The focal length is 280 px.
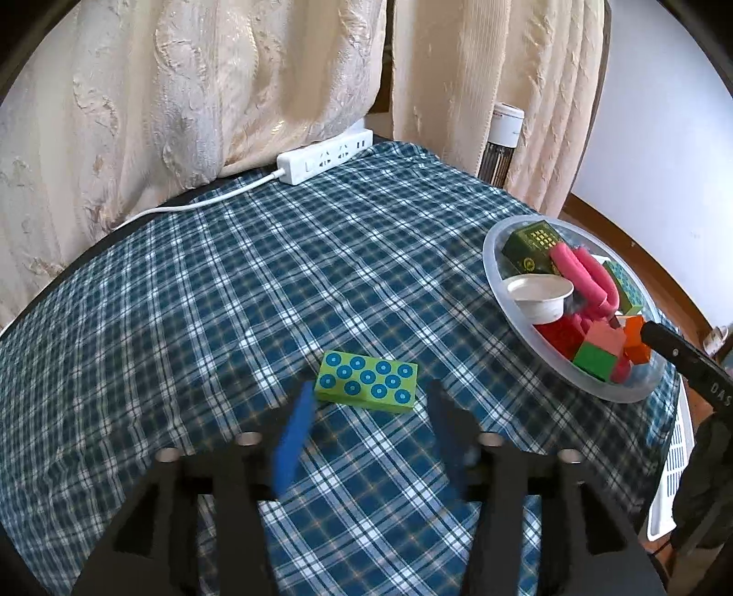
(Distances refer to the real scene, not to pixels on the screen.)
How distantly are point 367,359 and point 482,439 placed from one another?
0.107 m

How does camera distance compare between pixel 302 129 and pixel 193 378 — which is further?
pixel 302 129

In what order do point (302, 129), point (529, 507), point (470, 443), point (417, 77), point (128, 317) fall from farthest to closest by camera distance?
1. point (417, 77)
2. point (302, 129)
3. point (128, 317)
4. point (529, 507)
5. point (470, 443)

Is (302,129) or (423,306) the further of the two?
(302,129)

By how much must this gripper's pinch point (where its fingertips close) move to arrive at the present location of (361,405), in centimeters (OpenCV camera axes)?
(-0.4, 2.3, 3.4)

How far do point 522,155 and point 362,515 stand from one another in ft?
3.132

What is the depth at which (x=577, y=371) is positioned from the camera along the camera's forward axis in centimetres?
14.6

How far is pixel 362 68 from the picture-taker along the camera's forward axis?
276 mm

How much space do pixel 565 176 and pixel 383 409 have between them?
145.0 cm

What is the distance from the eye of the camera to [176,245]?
274 mm

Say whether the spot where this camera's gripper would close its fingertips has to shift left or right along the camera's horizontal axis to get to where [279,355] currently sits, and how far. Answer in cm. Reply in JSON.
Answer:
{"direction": "left", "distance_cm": 6.1}

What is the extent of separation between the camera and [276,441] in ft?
0.240

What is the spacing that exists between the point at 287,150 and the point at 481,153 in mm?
401

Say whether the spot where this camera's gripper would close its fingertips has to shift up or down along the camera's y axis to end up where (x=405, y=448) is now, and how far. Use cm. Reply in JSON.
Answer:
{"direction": "down", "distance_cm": 4.7}

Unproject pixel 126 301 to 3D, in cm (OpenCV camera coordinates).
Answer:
(-25.6, -1.0, 21.8)

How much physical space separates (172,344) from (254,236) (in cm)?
14.5

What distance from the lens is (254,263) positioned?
0.252 m

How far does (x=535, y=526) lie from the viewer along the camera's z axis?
0.369 ft

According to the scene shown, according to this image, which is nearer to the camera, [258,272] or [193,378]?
[193,378]

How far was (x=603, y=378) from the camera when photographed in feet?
0.462

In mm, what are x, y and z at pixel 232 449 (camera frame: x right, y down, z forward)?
(-39, 40, 68)

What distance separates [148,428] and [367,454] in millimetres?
158

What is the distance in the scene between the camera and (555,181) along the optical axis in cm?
103.5

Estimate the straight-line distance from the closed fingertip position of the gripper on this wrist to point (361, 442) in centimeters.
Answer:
5.0

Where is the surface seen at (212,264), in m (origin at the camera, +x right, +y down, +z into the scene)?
(-0.156, -0.047, 0.251)

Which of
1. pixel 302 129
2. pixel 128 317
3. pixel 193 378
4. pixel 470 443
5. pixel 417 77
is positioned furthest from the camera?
pixel 417 77

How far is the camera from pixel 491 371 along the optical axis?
186mm
